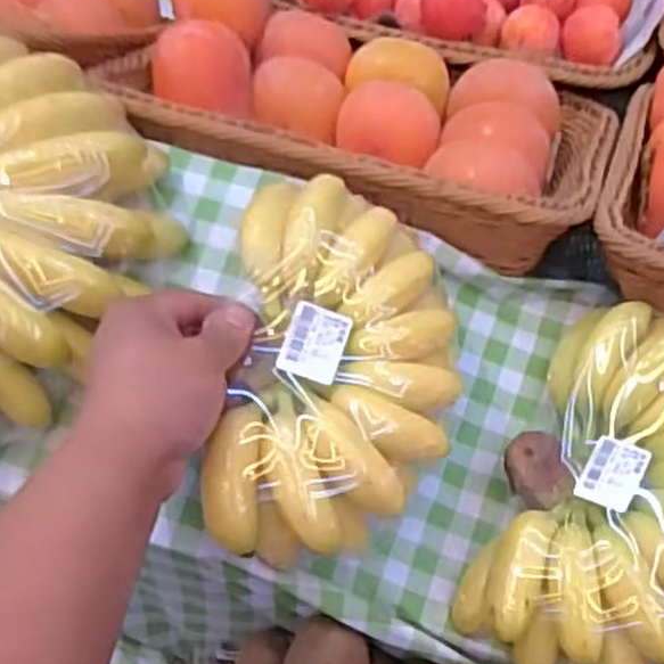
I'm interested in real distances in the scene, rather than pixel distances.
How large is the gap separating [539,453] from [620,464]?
0.049 m

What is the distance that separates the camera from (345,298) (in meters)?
0.462

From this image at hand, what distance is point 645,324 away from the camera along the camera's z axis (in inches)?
19.12

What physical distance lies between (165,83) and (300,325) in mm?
247

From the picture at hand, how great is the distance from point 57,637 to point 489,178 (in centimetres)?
37.5

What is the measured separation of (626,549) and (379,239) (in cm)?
21.0

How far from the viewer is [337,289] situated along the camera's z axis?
46.0cm

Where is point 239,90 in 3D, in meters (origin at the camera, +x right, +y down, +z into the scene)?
(-0.062, -0.158, 0.617)

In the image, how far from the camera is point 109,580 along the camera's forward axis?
0.323m

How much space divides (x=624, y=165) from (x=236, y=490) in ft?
1.048

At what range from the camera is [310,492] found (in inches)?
15.82

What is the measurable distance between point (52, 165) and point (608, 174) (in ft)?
1.065

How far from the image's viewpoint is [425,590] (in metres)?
0.472

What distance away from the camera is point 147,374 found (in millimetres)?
367

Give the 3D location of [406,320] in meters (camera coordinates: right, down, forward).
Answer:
(0.040, -0.003, 0.454)

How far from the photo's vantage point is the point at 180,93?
1.968 feet

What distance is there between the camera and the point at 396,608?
18.25 inches

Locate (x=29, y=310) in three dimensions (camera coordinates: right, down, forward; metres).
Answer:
(-0.146, -0.007, 0.422)
